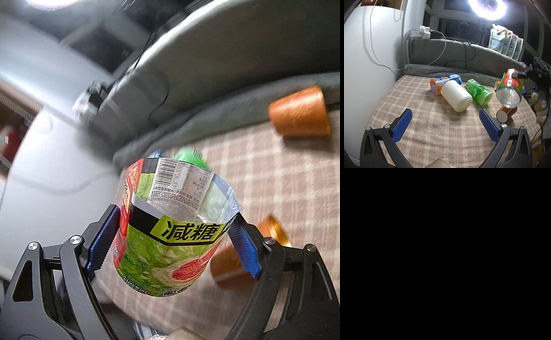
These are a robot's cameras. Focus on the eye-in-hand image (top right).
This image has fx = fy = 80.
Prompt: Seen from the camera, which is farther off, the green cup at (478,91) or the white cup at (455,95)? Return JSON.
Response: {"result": "green cup"}

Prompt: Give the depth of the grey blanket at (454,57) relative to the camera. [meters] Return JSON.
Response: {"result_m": 0.391}

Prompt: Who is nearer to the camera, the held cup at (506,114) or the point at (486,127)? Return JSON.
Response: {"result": "point at (486,127)"}

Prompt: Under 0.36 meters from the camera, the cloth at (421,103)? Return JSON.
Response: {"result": true}

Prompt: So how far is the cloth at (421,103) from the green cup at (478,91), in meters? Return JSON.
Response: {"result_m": 0.206}

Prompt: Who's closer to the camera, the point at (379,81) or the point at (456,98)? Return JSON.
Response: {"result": "point at (456,98)"}

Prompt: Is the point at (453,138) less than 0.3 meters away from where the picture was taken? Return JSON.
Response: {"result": true}

